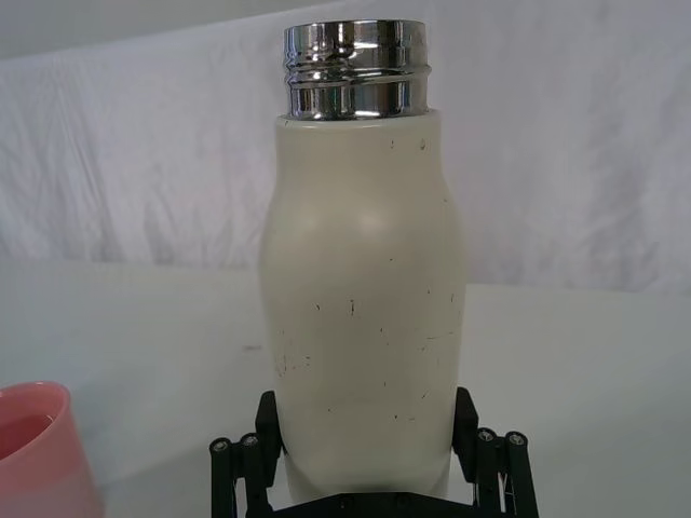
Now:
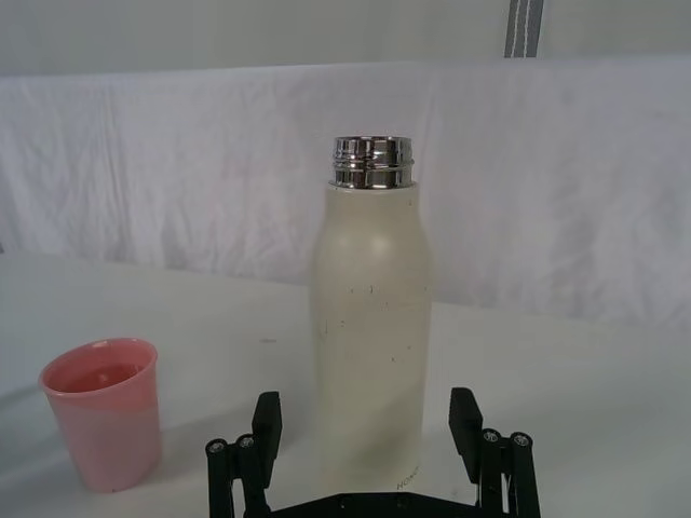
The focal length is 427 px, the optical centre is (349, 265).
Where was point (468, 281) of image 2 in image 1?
[488, 253]
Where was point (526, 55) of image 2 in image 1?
out of view
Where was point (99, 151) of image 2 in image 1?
[66, 139]
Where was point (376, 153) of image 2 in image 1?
moved
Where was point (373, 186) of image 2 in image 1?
moved
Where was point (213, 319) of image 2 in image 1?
[192, 323]
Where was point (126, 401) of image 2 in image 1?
[17, 478]
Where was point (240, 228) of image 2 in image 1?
[225, 212]
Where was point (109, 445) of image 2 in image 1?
out of view
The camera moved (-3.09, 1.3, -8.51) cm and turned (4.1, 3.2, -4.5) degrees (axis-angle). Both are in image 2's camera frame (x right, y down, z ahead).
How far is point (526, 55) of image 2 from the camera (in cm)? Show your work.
Same point in image 1: out of view, so can't triangulate
Depth by eye ≈ 69.8 cm
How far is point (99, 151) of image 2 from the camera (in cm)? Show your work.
Same point in image 1: (66, 139)
Lens distortion: small
Corrected for the turn = (66, 139) rotated by (-4.1, -3.2, 4.5) degrees = (47, 144)
Disparity in x = 47 − 99 = -52 px
Pixels from centre = 47 − 349 = -302 px
Depth = (focal length × move right − pixels from centre × move ahead) / disparity = (427 × (-3.09) − (-302) × (-8.51)) / (-52) = (-1319.43 − 2570.02) / (-52) = -3889.45 / (-52) = 74.8 cm
